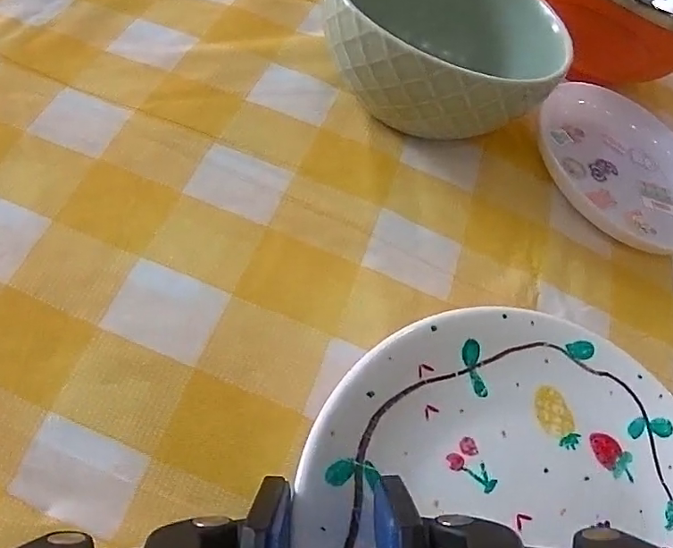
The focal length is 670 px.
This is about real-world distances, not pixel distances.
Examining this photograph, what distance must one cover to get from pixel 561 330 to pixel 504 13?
0.459 ft

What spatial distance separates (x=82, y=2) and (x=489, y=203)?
19.4cm

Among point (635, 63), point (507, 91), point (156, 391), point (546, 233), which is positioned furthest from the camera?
point (635, 63)

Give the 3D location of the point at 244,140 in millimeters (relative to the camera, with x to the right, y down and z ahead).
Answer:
(-33, -48, 234)

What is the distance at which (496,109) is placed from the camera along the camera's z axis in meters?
0.224

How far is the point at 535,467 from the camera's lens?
184 mm

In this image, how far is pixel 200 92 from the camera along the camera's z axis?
0.244 meters

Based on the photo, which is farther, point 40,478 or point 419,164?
point 419,164

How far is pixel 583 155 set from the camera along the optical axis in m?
0.279

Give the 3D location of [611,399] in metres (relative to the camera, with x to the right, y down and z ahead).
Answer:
(0.089, 0.039, 0.199)

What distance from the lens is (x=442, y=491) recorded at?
0.172m

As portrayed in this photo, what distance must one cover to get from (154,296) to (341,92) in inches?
4.81

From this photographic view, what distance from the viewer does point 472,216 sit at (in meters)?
0.242

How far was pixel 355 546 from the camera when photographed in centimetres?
15.1

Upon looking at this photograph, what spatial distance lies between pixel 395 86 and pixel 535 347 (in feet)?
0.321

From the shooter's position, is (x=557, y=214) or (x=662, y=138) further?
(x=662, y=138)

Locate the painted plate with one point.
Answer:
(517, 453)

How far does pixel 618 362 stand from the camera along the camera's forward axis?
203mm
